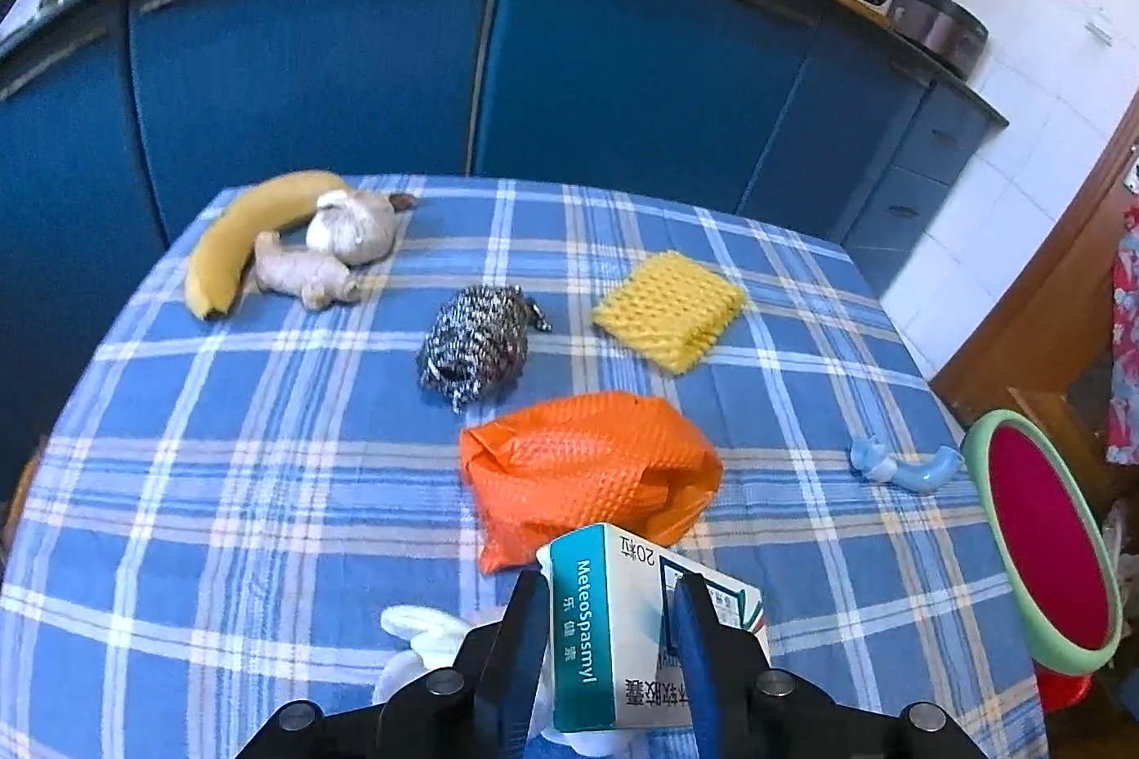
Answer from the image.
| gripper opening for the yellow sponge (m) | 0.059 |
